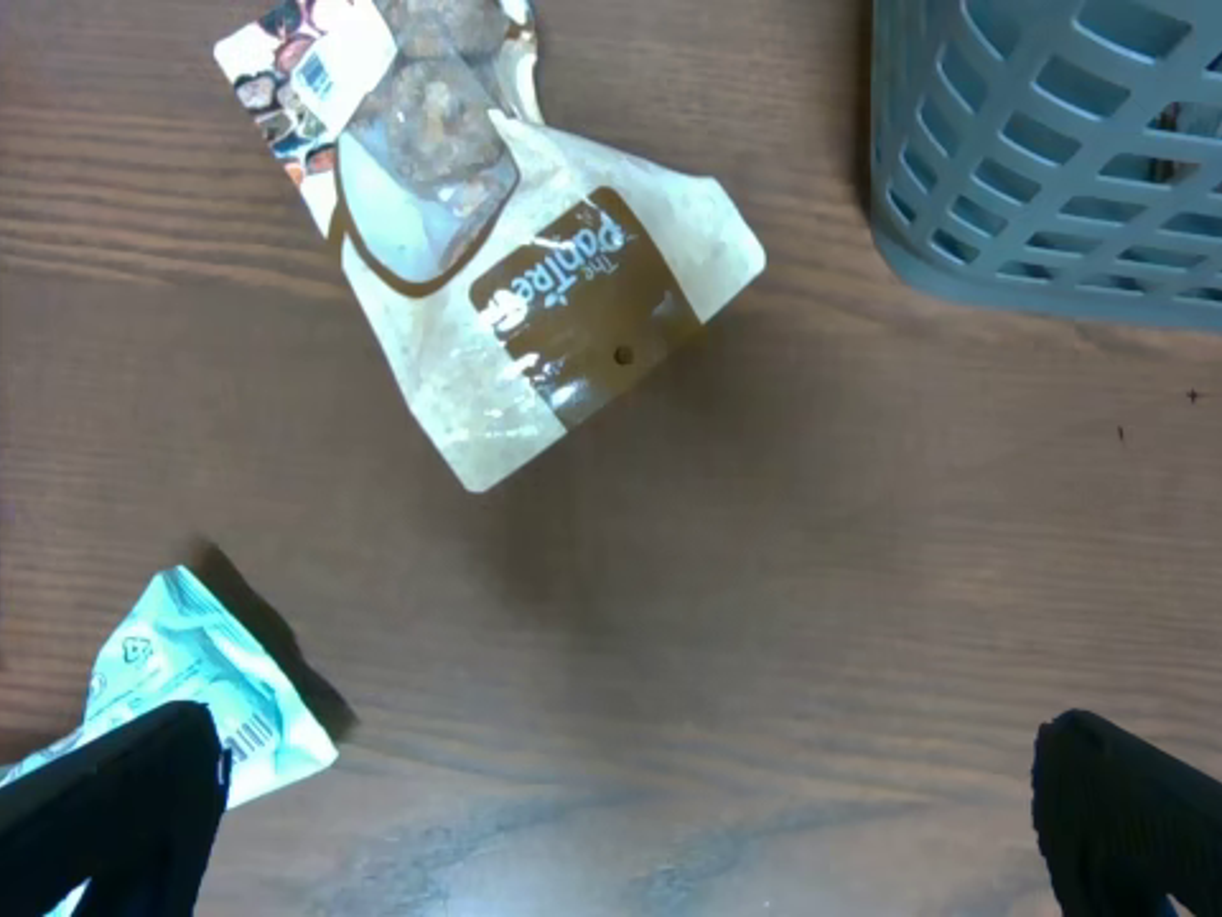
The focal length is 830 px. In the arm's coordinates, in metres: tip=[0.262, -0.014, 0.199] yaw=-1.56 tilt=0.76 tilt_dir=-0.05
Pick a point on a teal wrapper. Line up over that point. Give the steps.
Teal wrapper: at (197, 673)
Spot straight below the gripper: (592, 730)
Gap right in the picture ≈ -0.127 m
Gap up in the picture ≈ 0.016 m
Picture right, in the arm's axes = (cos(yaw), sin(yaw)) = (cos(-1.56), sin(-1.56)) = (0.011, -1.000)
Picture up, in the arm's axes = (-sin(yaw), cos(yaw)) = (1.000, 0.011)
Move = gap right × picture right + gap up × picture up = -0.127 × (0.011, -1.000) + 0.016 × (1.000, 0.011) = (0.015, 0.127) m
New position = tip + move = (0.262, -0.014) + (0.015, 0.127) = (0.277, 0.113) m
Length of the move = √(0.015² + 0.127²) = 0.128 m
Lined up before the move (within 0.02 m)? 0.128 ≥ 0.02, so no
